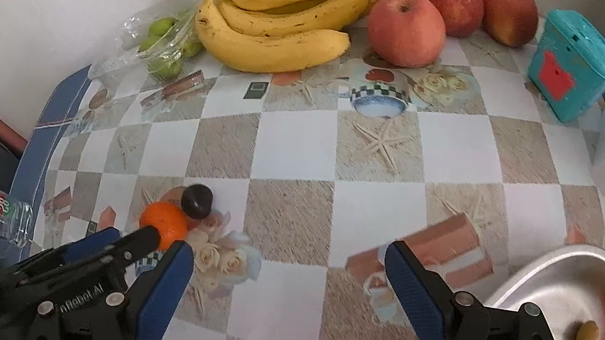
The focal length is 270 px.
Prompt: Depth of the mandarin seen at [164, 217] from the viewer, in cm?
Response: I'd say 19.0 cm.

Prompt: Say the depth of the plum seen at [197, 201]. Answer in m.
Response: Roughly 0.196 m from the viewpoint.

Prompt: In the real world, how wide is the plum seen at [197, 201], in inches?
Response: Maybe 1.0 in.

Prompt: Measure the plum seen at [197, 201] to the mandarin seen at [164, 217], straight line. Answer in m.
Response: About 0.030 m, straight-line.

